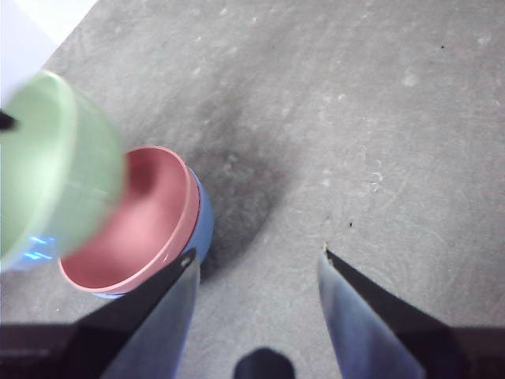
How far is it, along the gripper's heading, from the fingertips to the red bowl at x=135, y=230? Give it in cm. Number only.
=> 22.9
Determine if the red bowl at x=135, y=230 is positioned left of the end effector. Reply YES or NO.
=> YES
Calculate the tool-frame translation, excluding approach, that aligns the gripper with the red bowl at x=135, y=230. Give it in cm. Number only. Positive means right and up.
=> -13.3, -11.0
